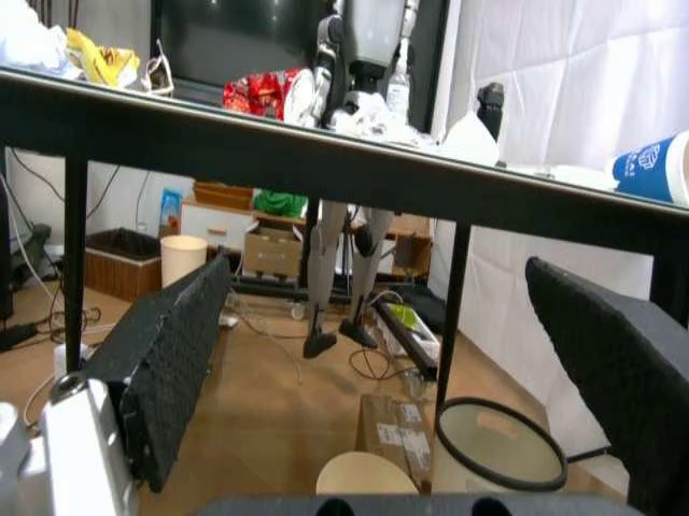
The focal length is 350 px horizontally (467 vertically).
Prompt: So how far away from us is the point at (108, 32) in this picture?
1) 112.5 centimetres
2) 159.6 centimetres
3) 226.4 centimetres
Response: 3

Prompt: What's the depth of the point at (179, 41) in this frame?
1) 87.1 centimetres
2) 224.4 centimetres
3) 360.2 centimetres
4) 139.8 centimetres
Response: 2

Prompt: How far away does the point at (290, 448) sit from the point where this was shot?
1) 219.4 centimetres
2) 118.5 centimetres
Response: 2

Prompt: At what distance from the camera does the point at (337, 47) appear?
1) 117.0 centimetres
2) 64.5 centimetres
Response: 1

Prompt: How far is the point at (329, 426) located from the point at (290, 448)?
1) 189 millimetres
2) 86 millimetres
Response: 1

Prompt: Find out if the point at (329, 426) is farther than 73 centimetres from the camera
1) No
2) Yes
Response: 2

